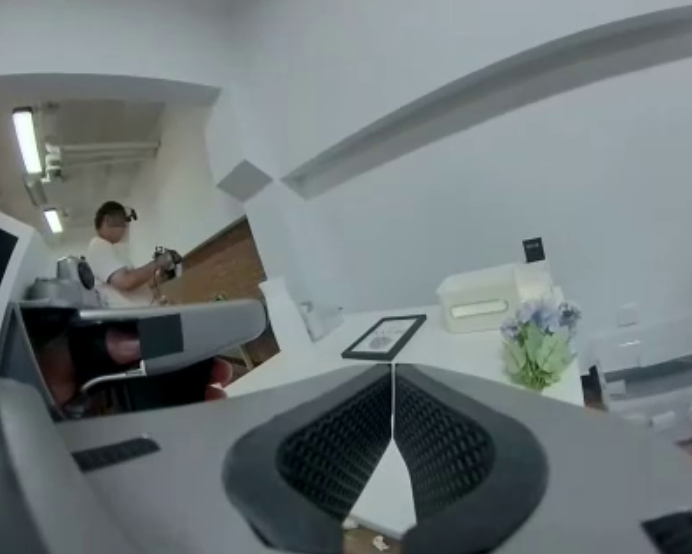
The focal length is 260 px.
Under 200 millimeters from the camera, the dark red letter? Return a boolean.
Not in the image

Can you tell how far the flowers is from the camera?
318 millimeters

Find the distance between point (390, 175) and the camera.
1177 millimeters

